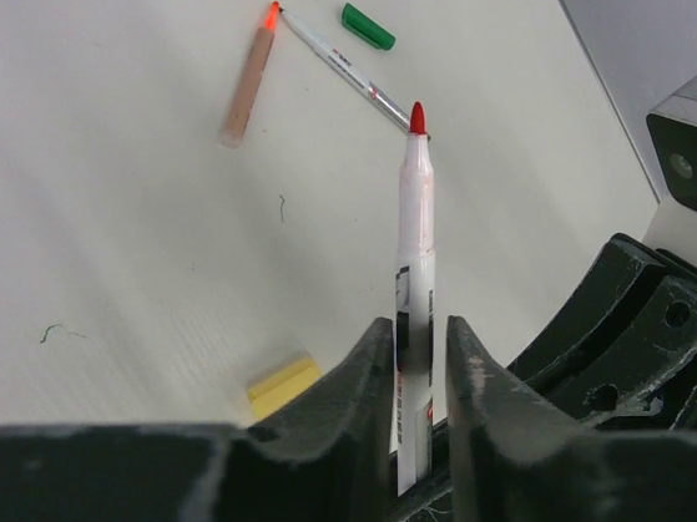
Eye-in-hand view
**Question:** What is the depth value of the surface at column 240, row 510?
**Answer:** In this image, the depth of the surface at column 240, row 510 is roughly 34 mm.

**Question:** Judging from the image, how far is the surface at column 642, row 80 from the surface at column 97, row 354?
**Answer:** As the crow flies, the surface at column 642, row 80 to the surface at column 97, row 354 is 580 mm.

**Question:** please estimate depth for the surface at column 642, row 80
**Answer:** The image puts the surface at column 642, row 80 at a depth of 556 mm.

